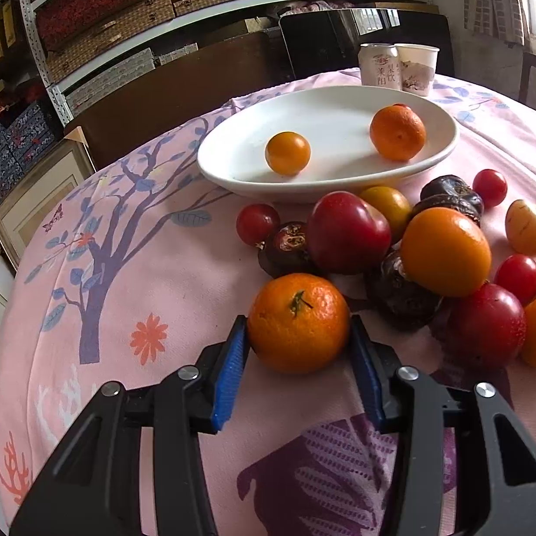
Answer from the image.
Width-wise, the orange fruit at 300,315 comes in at 42 mm.
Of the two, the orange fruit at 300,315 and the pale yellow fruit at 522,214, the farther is the pale yellow fruit.
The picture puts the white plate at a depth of 303 mm.
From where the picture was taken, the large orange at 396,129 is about 183 mm away.
